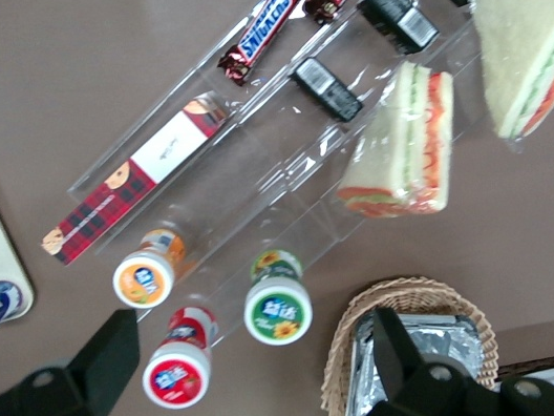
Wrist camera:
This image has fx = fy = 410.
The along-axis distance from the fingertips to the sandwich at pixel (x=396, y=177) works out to 14.2 centimeters.
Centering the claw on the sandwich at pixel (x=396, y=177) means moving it 8.9 centimeters right and 3.2 centimeters up.
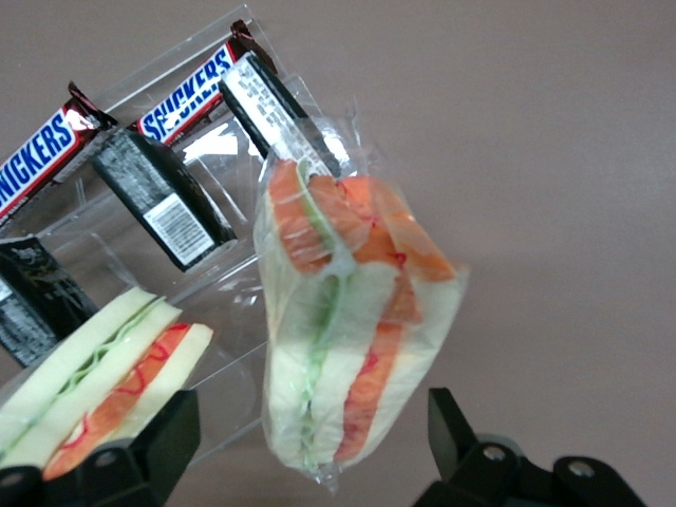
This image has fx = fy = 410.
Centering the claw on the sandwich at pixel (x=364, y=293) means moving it 1.6 centimeters right and 4.9 centimeters up.
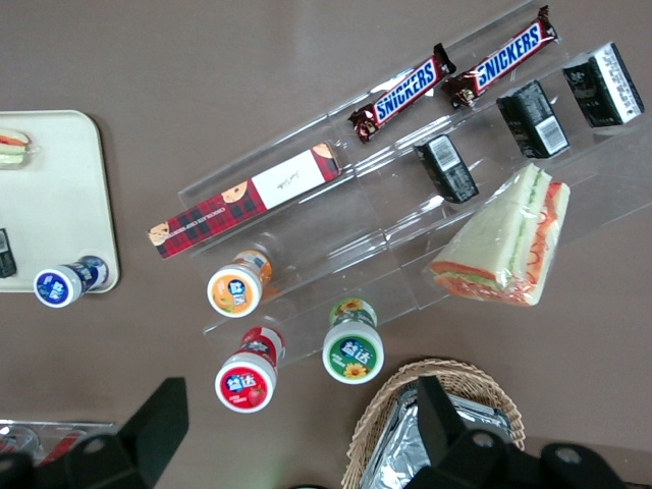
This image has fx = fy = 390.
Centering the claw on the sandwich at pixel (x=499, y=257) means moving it 14.1 centimeters right and 2.4 centimeters up.
